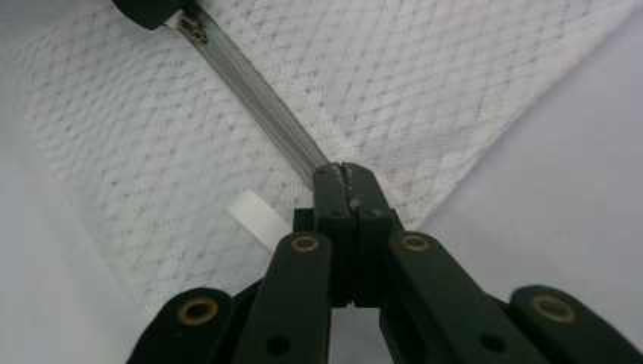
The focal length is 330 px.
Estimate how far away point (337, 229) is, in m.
0.074
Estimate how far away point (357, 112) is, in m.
0.117
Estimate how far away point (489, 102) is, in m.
0.113
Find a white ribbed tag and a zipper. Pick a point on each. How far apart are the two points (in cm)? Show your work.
White ribbed tag: pixel (258, 220), depth ~ 9.8 cm
Zipper: pixel (258, 97), depth ~ 11.4 cm
Offset across the image ~ 4.1 cm
Depth offset = 11.4 - 9.8 = 1.6 cm
Distance = sqrt(offset across the image**2 + depth offset**2) = sqrt(4.1**2 + 1.6**2) = 4.4 cm
